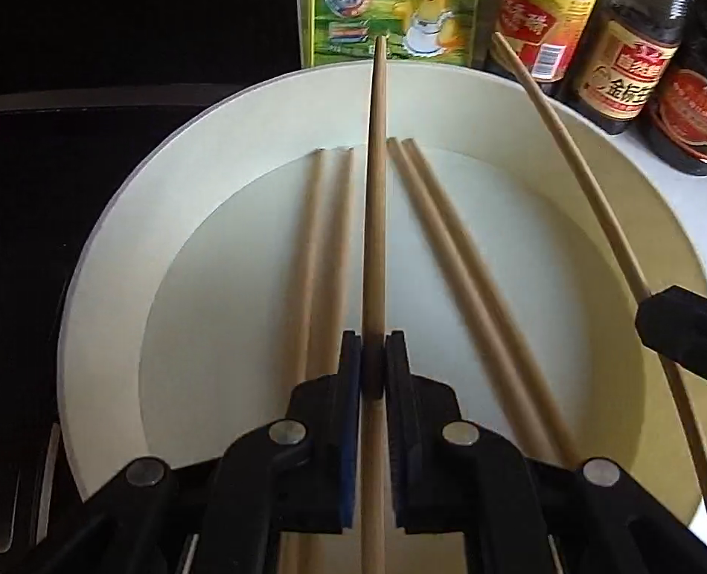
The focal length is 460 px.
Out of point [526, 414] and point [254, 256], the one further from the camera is point [254, 256].
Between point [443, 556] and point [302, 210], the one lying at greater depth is point [302, 210].
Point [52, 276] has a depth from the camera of two hundred forty-five millimetres.
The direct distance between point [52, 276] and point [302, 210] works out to one hundred sixty-nine millimetres.
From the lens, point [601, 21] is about two hundred forty-two millimetres away.
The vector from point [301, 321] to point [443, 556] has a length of one hundred twenty-eight millimetres.
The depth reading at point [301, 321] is two hundred fifteen millimetres.
